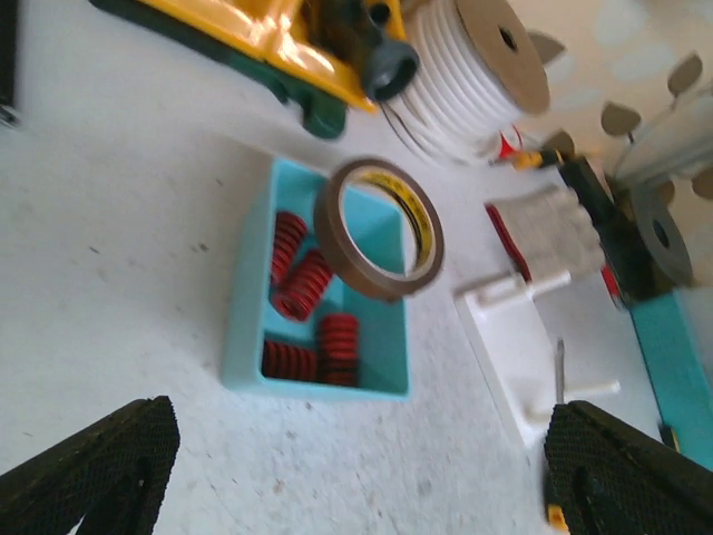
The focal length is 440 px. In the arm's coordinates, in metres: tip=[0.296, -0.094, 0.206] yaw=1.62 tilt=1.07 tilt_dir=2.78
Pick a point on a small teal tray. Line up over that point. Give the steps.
Small teal tray: pixel (240, 323)
Where the gripper would land: (154, 469)
Gap right in the image ≈ 0.024 m
Gap up in the image ≈ 0.082 m
Image right, in the arm's axes = (cos(yaw), sin(yaw)) = (cos(1.62), sin(1.62)) = (-0.049, 0.999)
Image up, in the arm's axes = (-sin(yaw), cos(yaw)) = (-0.999, -0.049)
Move = gap right * image right + gap up * image up = 0.024 * (-0.049, 0.999) + 0.082 * (-0.999, -0.049) = (-0.083, 0.020) m
Goal = tip + move = (0.296, -0.094) + (-0.083, 0.020) = (0.213, -0.074) m
Length of the move = sqrt((-0.083)^2 + 0.020^2) = 0.085 m
Lined up before moving (within 0.02 m)? 0.085 >= 0.02, so no
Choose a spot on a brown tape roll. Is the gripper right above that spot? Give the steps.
Brown tape roll: pixel (379, 229)
Where the gripper would land: (154, 469)
Gap right in the image ≈ 0.118 m
Gap up in the image ≈ 0.176 m
Image right, in the arm's axes = (cos(yaw), sin(yaw)) = (cos(1.62), sin(1.62)) = (-0.049, 0.999)
Image up, in the arm's axes = (-sin(yaw), cos(yaw)) = (-0.999, -0.049)
Move = gap right * image right + gap up * image up = 0.118 * (-0.049, 0.999) + 0.176 * (-0.999, -0.049) = (-0.182, 0.109) m
Goal = tip + move = (0.296, -0.094) + (-0.182, 0.109) = (0.114, 0.015) m
Length of the move = sqrt((-0.182)^2 + 0.109^2) = 0.212 m
Lined up (within 0.02 m)? 0.212 >= 0.02, so no
